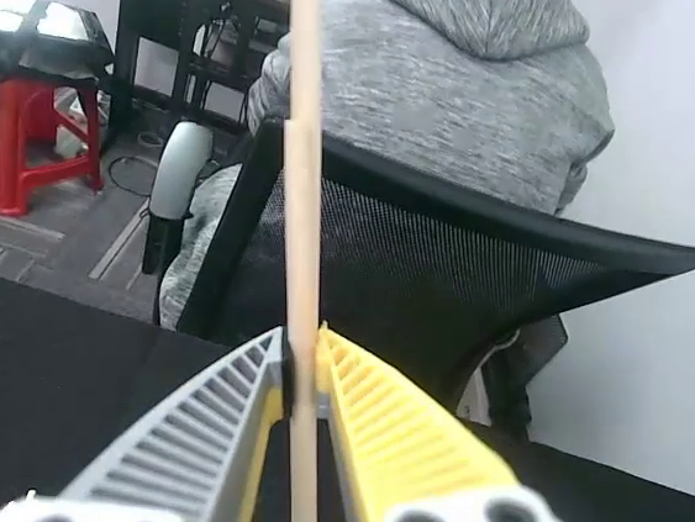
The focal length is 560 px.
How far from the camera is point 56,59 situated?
126.4 cm

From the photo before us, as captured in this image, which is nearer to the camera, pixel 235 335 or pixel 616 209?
pixel 235 335

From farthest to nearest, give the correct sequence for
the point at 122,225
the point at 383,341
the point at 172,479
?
the point at 122,225, the point at 383,341, the point at 172,479

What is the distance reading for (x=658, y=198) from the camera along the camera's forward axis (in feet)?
3.894

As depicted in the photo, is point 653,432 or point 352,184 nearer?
point 352,184

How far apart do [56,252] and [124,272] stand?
17.1cm

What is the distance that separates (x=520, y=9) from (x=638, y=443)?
801 mm

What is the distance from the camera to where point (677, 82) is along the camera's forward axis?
4.042 feet

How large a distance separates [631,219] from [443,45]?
0.766 meters

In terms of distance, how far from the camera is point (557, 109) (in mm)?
709

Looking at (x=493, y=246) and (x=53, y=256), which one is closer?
(x=493, y=246)

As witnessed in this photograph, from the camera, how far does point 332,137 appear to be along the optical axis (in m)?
0.434

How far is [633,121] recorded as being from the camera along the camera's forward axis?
131.9 centimetres

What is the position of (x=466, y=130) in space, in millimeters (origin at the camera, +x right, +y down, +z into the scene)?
(139, -154, 665)

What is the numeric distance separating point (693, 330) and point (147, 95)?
5.532 feet

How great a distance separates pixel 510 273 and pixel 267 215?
0.252 meters

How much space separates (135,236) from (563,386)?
1143mm

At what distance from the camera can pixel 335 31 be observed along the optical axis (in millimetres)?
678

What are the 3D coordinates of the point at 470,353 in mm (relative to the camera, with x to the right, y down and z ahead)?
(162, 121, 752)

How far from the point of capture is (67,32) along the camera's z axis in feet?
4.114

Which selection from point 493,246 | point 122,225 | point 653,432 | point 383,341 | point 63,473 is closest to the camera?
point 63,473

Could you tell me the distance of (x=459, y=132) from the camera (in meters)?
0.664

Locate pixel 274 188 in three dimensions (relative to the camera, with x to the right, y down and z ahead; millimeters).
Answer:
(-67, -67, 513)
